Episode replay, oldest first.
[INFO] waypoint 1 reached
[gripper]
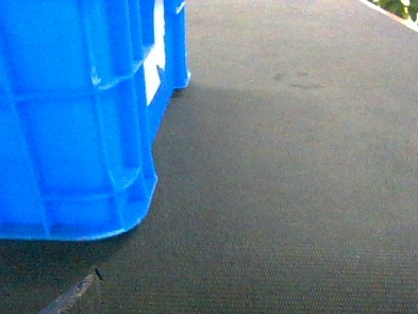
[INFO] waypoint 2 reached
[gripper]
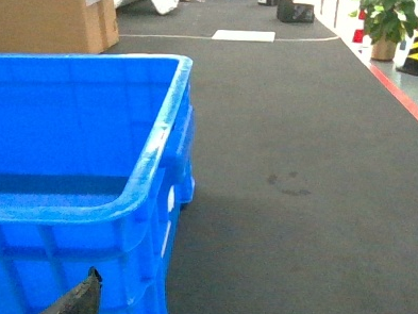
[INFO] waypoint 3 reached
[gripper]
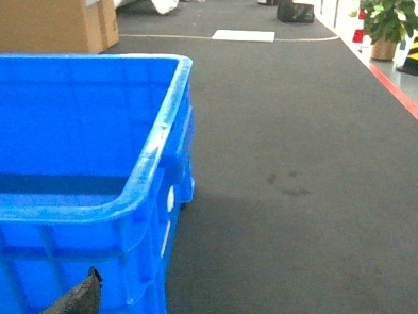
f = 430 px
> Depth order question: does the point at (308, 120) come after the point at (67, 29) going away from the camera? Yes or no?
No
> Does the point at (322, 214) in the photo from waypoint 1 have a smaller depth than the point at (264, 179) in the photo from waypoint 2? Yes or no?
Yes
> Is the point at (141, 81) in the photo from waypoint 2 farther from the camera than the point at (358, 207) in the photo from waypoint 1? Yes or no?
Yes
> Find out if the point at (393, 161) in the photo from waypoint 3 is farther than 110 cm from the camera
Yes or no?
No
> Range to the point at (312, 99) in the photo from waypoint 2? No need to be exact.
90 cm
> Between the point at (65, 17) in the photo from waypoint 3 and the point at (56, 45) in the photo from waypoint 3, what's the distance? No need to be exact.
8 cm
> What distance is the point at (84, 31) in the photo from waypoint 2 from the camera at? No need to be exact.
114 cm
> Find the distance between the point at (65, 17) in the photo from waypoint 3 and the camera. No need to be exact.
113 cm
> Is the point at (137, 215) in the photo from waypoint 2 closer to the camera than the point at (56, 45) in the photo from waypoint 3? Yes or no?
Yes
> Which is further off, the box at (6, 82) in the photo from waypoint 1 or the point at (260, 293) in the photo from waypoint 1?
The point at (260, 293) in the photo from waypoint 1
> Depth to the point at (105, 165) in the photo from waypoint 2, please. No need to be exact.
55 cm
